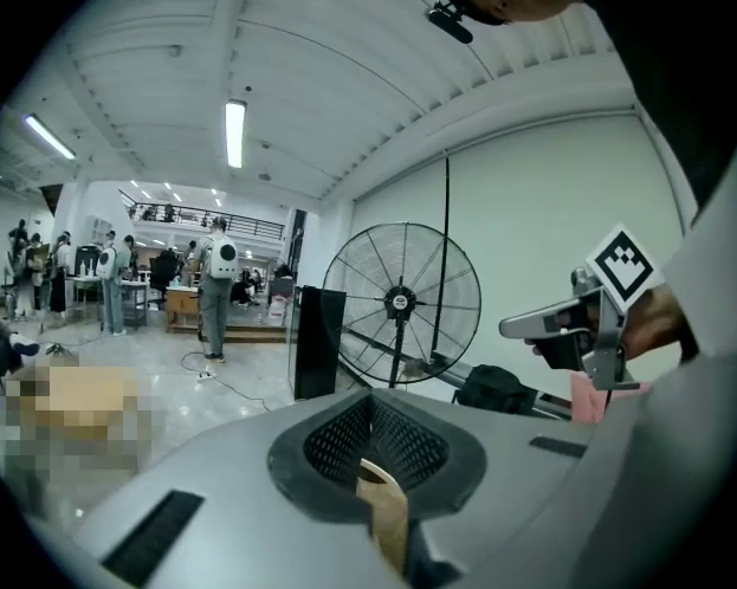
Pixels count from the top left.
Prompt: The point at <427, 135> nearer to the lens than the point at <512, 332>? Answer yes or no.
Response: no

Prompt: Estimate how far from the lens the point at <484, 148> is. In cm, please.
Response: 118

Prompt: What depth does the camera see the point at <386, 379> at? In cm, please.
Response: 90

